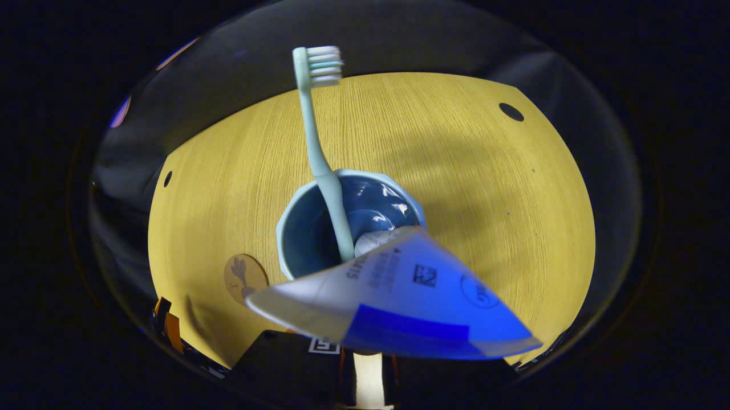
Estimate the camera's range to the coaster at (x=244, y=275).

Around 17.9 centimetres.

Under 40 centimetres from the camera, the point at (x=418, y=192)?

Yes.

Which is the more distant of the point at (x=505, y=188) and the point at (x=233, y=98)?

The point at (x=233, y=98).

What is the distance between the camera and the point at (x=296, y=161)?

Around 21.7 centimetres.

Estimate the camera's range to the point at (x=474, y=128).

Around 20.8 centimetres.

